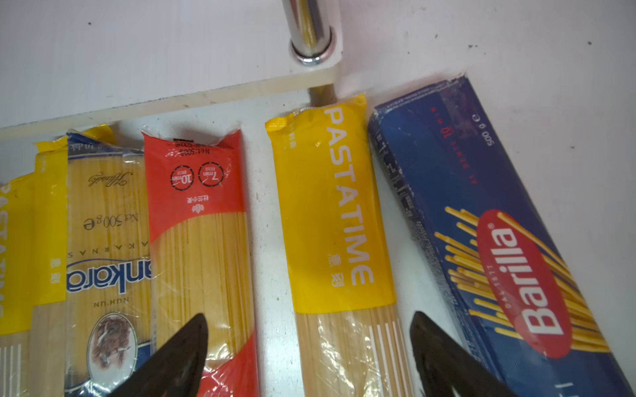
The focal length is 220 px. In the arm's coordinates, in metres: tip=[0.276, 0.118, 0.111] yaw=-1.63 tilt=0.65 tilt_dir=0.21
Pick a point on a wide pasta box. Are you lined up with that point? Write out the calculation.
Wide pasta box: pixel (524, 317)
Where the gripper would land, going straight down: (322, 285)
Offset right in the picture ~ 0.122 m
Offset up in the picture ~ -0.010 m
Picture right, in the arm's axes = (cos(yaw), sin(yaw)) = (cos(-1.63), sin(-1.63)) = (-0.059, -0.998)
Picture up, in the arm's axes = (-sin(yaw), cos(yaw)) = (0.998, -0.059)
Move = offset right * picture right + offset up * picture up = 0.122 * (-0.059, -0.998) + (-0.010) * (0.998, -0.059) = (-0.017, -0.121) m
New position = tip + move = (0.276, 0.118) + (-0.017, -0.121) = (0.259, -0.003) m
Length of the move = sqrt((-0.017)**2 + (-0.121)**2) = 0.122 m
Lined up (within 0.02 m)? 0.122 >= 0.02, so no
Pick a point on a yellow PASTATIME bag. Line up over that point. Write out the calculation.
Yellow PASTATIME bag: pixel (339, 263)
Where the gripper would land, going straight down: (322, 285)
Offset right in the picture ~ 0.012 m
Offset up in the picture ~ 0.016 m
Picture right, in the arm's axes = (cos(yaw), sin(yaw)) = (cos(-1.63), sin(-1.63)) = (-0.059, -0.998)
Picture up, in the arm's axes = (-sin(yaw), cos(yaw)) = (0.998, -0.059)
Move = offset right * picture right + offset up * picture up = 0.012 * (-0.059, -0.998) + 0.016 * (0.998, -0.059) = (0.015, -0.013) m
New position = tip + move = (0.276, 0.118) + (0.015, -0.013) = (0.291, 0.105) m
Length of the move = sqrt(0.015**2 + (-0.013)**2) = 0.01985 m
Lined up before moving (within 0.02 m)? 0.01985 < 0.02, so yes
